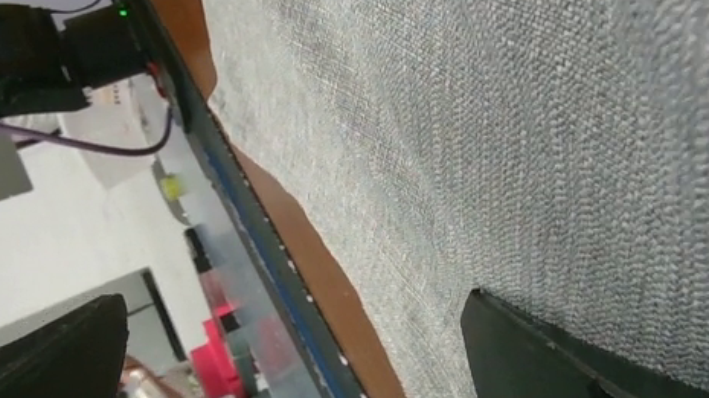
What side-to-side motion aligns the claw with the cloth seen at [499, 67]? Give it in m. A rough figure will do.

right: 0.03 m

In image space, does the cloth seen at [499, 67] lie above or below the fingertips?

above

